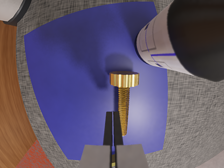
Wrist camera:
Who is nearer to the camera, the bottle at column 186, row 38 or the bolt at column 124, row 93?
The bottle is nearer.
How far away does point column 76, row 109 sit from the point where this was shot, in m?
About 0.166 m from the camera.
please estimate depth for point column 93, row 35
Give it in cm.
Maybe 13.8 cm.
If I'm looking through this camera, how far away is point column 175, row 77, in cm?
I'd estimate 15.3 cm.
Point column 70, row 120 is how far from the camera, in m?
Somewhere near 0.172 m.
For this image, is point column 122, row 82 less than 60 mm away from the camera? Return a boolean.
False
